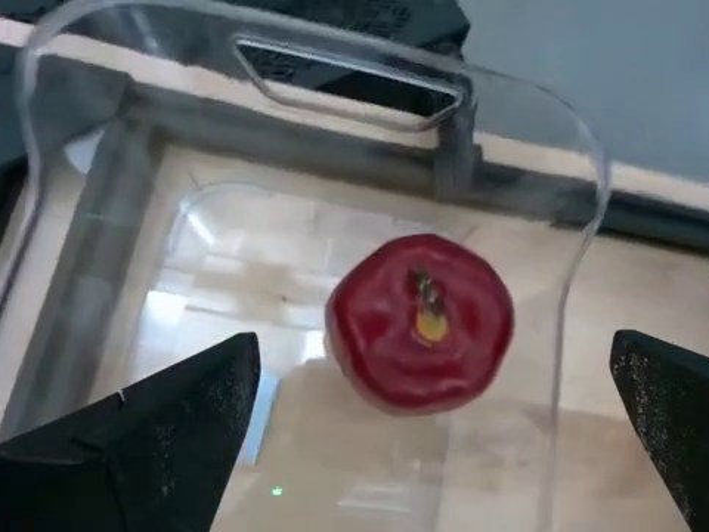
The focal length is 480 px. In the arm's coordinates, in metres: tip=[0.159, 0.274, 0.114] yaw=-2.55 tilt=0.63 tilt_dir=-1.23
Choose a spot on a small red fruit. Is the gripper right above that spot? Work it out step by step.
Small red fruit: pixel (421, 321)
Spot straight below the gripper: (401, 366)
Offset right in the image ~ 0.007 m
Offset up in the image ~ 0.014 m
Image right, in the arm's axes = (cos(yaw), sin(yaw)) = (cos(-2.55), sin(-2.55)) = (-0.830, -0.558)
Image up, in the arm's axes = (-sin(yaw), cos(yaw)) = (0.558, -0.830)
Move = offset right * image right + offset up * image up = 0.007 * (-0.830, -0.558) + 0.014 * (0.558, -0.830) = (0.002, -0.016) m
New position = tip + move = (0.159, 0.274) + (0.002, -0.016) = (0.161, 0.258) m
Length of the move = sqrt(0.002**2 + (-0.016)**2) = 0.016 m
Lined up (within 0.02 m)? 0.016 < 0.02, so yes
